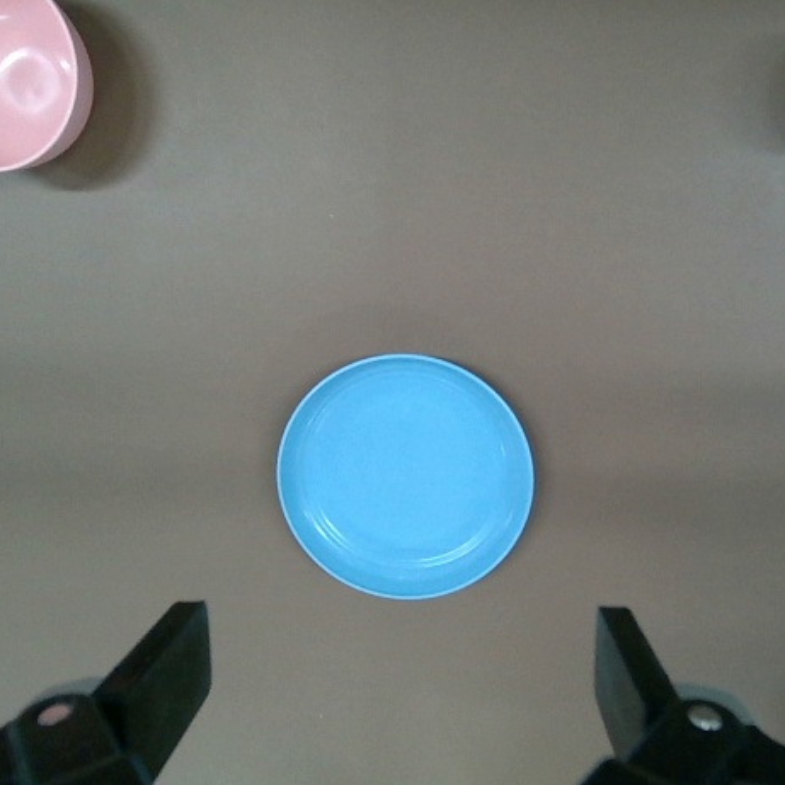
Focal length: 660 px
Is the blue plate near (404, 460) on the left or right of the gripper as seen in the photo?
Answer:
left
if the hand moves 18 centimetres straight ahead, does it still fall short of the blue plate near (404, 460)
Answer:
yes
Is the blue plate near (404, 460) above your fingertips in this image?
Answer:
yes
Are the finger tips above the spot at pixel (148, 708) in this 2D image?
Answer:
yes
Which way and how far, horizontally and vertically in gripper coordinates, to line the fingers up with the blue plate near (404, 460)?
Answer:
left: 2.4 centimetres and down: 4.4 centimetres
